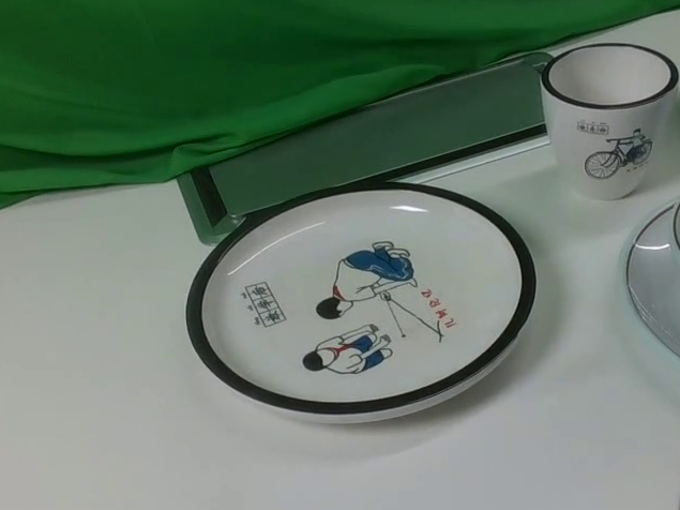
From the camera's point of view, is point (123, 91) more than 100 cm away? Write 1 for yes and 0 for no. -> 0
